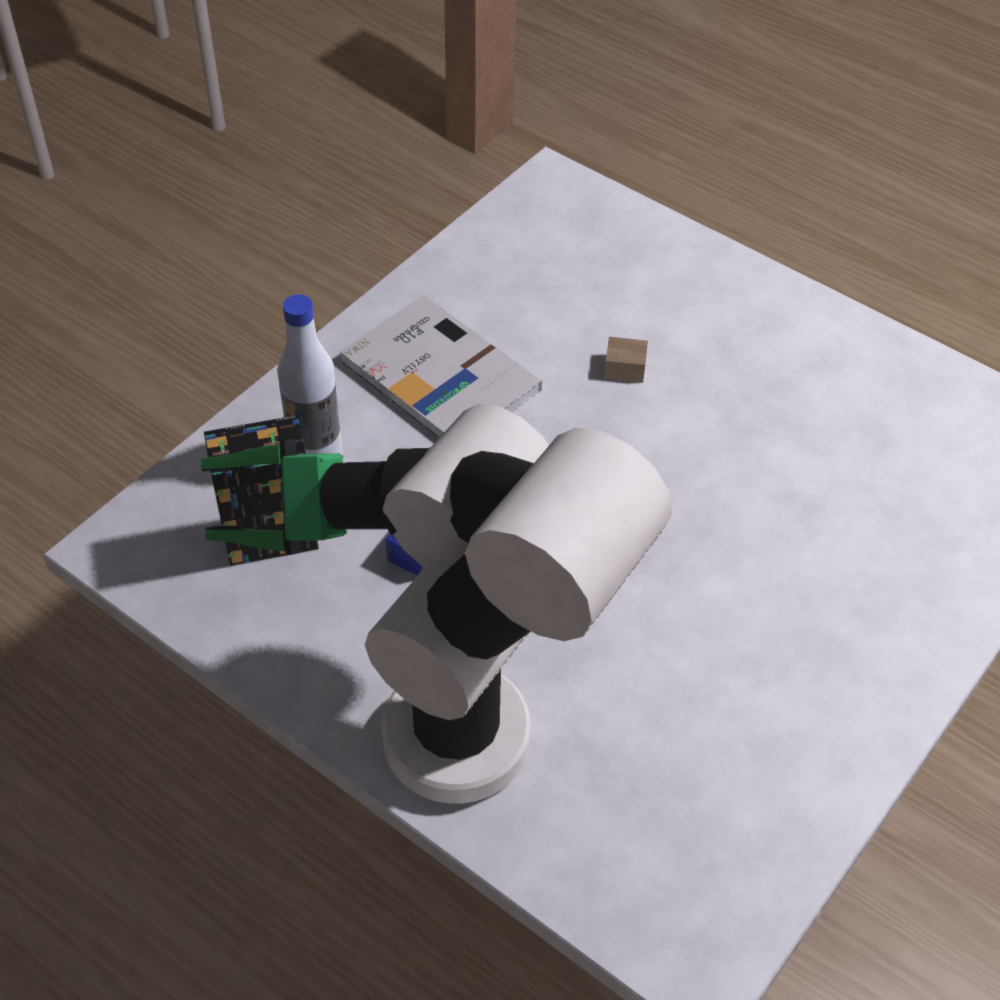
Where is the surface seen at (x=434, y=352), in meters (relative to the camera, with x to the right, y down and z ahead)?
(-0.078, -0.175, 1.804)

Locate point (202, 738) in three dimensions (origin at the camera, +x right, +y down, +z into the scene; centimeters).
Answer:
(-46.1, 36.9, 235.4)

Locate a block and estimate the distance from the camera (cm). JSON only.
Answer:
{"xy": [626, 359], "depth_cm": 178.3}

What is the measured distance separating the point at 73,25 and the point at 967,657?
2.774 meters

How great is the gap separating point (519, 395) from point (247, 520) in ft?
1.214

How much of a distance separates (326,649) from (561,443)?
20.14 inches

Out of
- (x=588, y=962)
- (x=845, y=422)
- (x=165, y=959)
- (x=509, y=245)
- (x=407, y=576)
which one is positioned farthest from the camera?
(x=165, y=959)

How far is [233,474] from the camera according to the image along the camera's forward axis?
1513mm

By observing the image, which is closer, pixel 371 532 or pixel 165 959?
pixel 371 532

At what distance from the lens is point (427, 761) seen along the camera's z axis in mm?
1439

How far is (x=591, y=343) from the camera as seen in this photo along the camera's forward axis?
6.041ft

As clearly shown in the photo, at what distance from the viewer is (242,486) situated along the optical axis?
1530 millimetres

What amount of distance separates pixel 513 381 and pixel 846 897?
964 mm

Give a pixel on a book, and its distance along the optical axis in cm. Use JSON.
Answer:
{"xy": [437, 366], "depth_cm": 179.0}

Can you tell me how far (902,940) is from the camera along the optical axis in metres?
2.164

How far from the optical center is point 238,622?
1.578m

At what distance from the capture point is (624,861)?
1.415 metres

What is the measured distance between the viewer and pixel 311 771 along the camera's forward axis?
232.1cm
